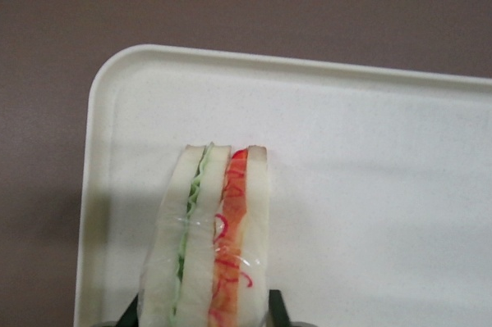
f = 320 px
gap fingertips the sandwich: 0.047 m
